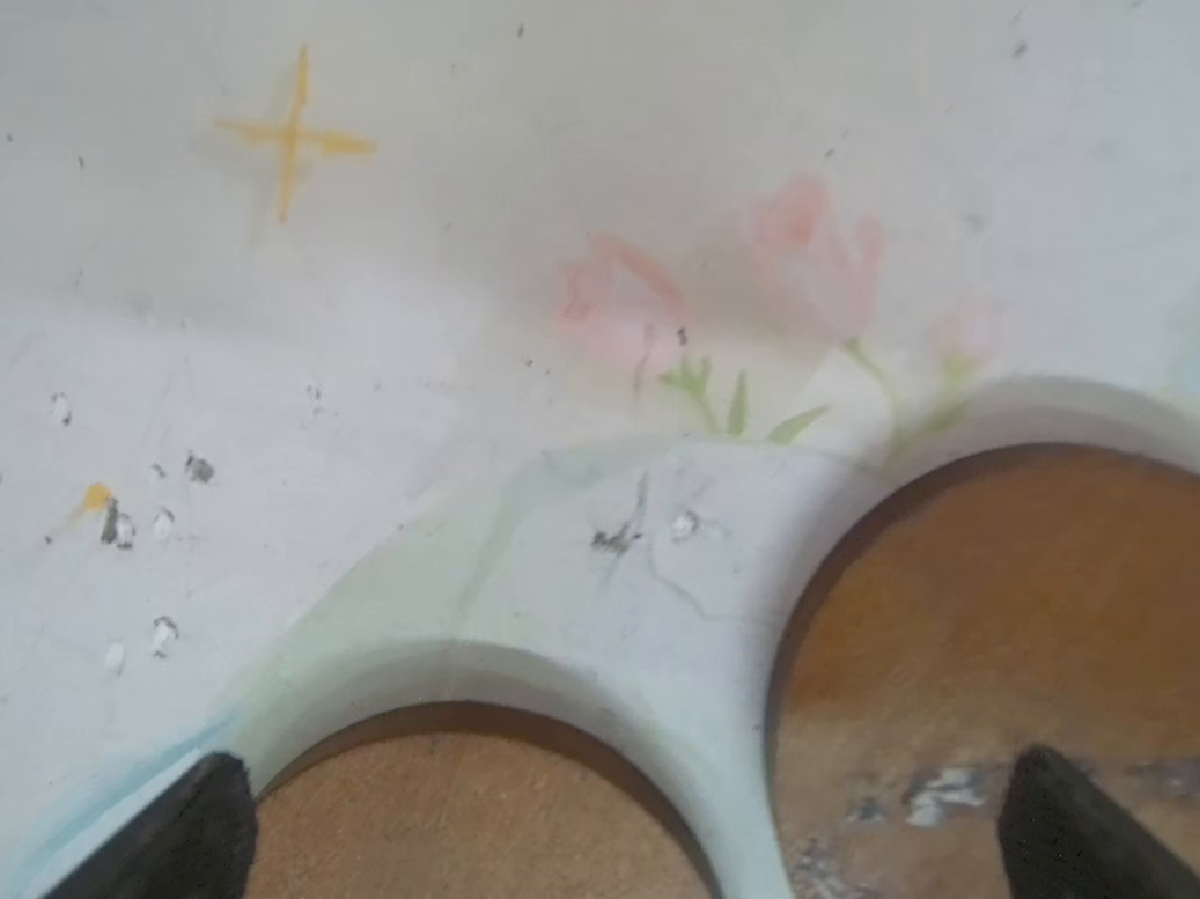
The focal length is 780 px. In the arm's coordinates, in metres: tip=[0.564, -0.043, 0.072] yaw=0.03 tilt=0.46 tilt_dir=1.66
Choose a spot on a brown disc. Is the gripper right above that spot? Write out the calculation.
Brown disc: at (1065, 597)
Where the gripper would land: (631, 639)
Gap right in the image ≈ 0.078 m
Gap up in the image ≈ 0.012 m
Image right, in the arm's axes = (cos(yaw), sin(yaw)) = (cos(0.03), sin(0.03)) = (1.000, 0.030)
Image up, in the arm's axes = (-sin(yaw), cos(yaw)) = (-0.030, 1.000)
Move = gap right * image right + gap up * image up = 0.078 * (1.000, 0.030) + 0.012 * (-0.030, 1.000) = (0.078, 0.014) m
Target = tip + move = (0.564, -0.043) + (0.078, 0.014) = (0.642, -0.029) m
Distance to move = sqrt(0.078^2 + 0.014^2) = 0.079 m
Lined up (within 0.02 m)? 0.079 >= 0.02, so no
